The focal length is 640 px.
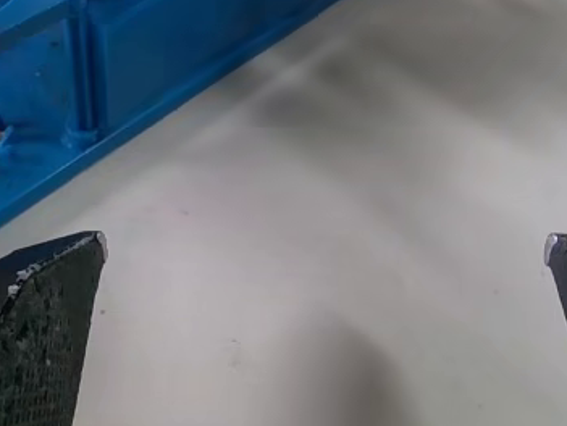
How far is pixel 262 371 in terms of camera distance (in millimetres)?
124

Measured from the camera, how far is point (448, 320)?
0.454 feet

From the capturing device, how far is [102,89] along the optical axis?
13.4 centimetres

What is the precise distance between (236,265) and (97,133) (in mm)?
44

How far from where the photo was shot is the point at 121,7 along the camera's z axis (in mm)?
124

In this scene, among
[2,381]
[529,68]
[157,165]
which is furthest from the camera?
[529,68]

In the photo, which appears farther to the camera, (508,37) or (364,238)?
(508,37)

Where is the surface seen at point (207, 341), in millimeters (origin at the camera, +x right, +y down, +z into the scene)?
(-15, 25, 126)

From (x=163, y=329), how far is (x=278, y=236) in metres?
0.034

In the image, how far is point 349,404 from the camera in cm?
12.4

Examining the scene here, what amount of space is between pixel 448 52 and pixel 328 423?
0.122 meters

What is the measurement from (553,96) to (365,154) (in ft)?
0.222

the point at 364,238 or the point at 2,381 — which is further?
the point at 364,238

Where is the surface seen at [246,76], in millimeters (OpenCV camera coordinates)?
(-10, -37, 173)

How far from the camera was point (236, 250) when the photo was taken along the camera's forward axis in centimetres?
14.0

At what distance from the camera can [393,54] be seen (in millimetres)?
189

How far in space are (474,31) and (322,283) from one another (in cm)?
11.0

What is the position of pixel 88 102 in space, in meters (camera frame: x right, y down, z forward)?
(-0.041, -0.023, 0.134)

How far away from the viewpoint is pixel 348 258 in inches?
5.66

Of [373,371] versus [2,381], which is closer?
[2,381]

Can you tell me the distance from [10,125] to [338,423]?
97 mm

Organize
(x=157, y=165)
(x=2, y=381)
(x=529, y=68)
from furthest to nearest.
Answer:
1. (x=529, y=68)
2. (x=157, y=165)
3. (x=2, y=381)

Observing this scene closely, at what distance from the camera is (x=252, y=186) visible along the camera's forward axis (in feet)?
0.497
